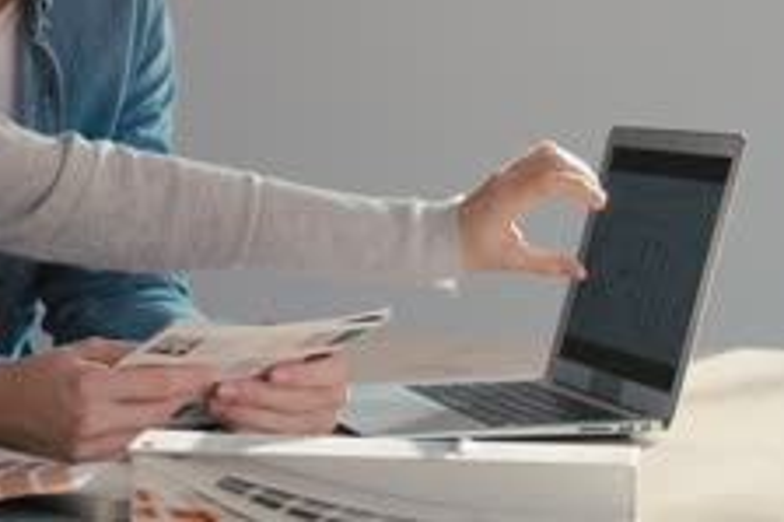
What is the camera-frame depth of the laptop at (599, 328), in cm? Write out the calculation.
Edge pixels: (435, 437), (741, 133)
Real size parallel to the image plane ≈ 29.0 cm
Apparent size = sqrt((741 - 435)^2 + (437 - 133)^2) = 431 px
Focal length ≈ 3630 px
Distance = focal length * real size / apparent size = 3630 * 29.0 / 431 = 244.2 cm
